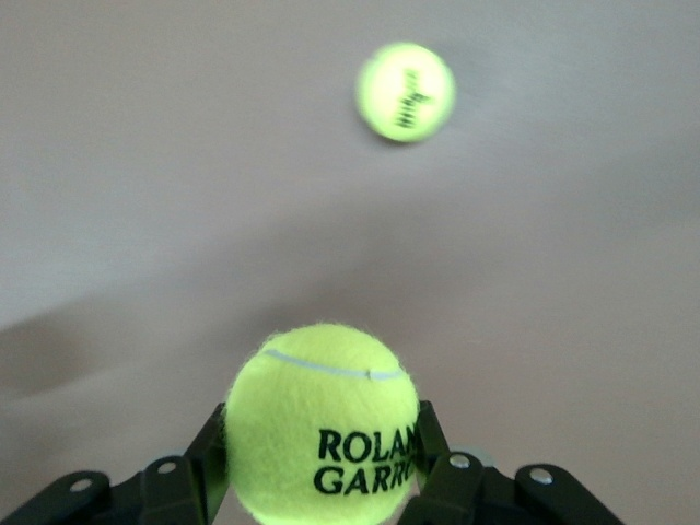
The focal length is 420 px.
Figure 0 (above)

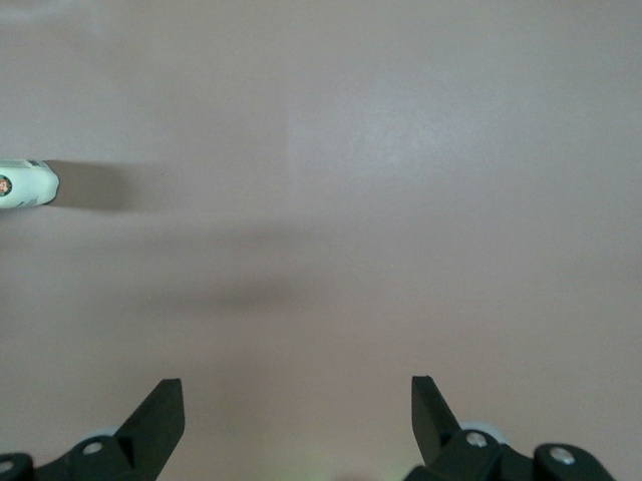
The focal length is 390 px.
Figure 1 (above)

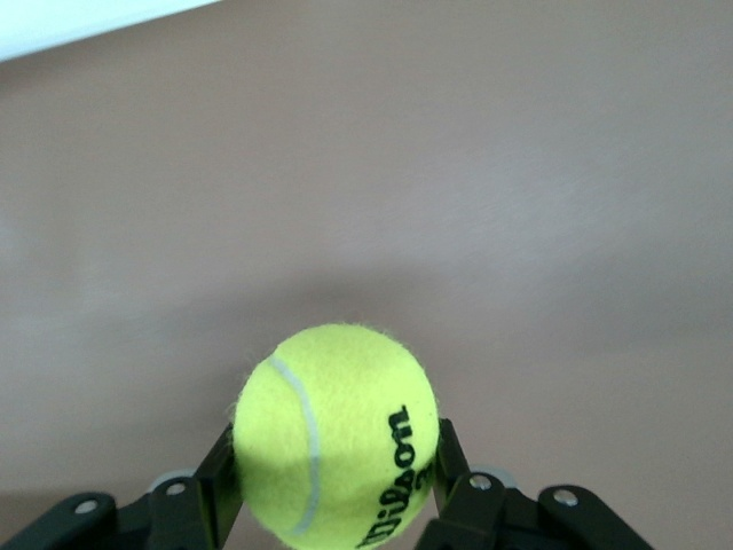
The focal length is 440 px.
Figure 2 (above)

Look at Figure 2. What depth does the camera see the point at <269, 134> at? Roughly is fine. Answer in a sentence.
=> From where the picture was taken, the point at <269, 134> is about 35 cm away.
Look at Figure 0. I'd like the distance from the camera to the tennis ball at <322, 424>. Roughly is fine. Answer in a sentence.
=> Looking through the camera, the tennis ball at <322, 424> is about 12 cm away.
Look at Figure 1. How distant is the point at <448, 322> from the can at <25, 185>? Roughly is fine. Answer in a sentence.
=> The vector from the can at <25, 185> to the point at <448, 322> has a length of 67 cm.
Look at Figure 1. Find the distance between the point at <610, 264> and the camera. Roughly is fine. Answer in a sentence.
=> The point at <610, 264> appears at a camera distance of 64 cm.
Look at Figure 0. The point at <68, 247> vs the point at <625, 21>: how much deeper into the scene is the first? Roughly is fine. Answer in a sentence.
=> From the viewpoint, the point at <68, 247> is farther than the point at <625, 21> by approximately 9 cm.
